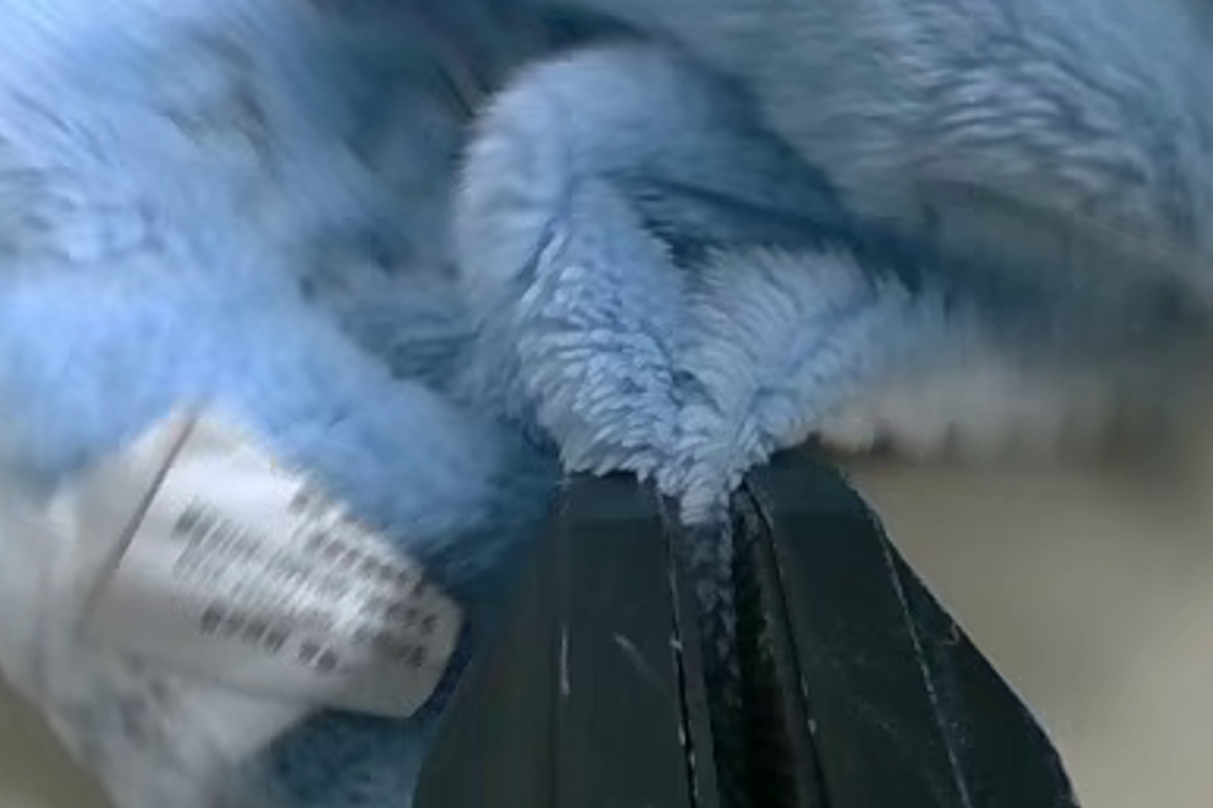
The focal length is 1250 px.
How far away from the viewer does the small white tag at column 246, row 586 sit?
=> Estimated at 0.09 m.
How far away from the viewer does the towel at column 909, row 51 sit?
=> Estimated at 0.08 m.
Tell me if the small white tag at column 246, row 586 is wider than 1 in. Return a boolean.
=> false
